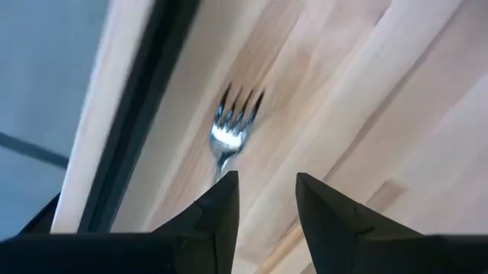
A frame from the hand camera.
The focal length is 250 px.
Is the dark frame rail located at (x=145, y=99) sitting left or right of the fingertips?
left
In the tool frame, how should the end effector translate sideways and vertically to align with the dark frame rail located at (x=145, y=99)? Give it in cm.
left by 6.9 cm; up by 2.8 cm
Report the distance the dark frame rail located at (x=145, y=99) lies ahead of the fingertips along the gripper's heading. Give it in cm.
4.7 cm
